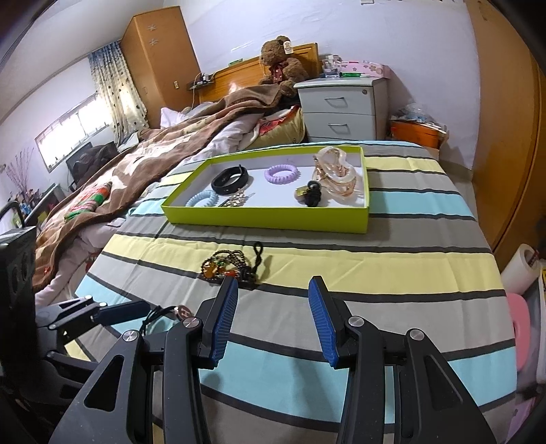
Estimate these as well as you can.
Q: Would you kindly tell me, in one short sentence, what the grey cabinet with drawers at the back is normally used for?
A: It is normally used for storing things.
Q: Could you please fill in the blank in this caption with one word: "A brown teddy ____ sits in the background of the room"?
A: bear
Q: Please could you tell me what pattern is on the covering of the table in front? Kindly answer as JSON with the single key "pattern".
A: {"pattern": "stripes"}
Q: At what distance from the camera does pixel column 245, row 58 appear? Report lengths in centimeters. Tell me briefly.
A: About 138.3cm from the camera.
